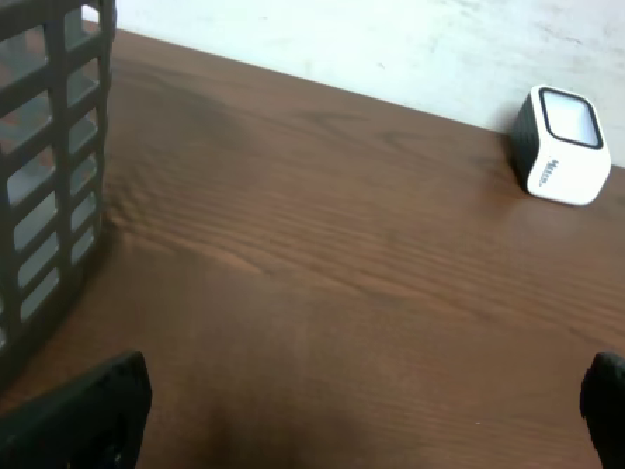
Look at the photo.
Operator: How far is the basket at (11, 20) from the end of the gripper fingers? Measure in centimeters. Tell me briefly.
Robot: 13.5 cm.
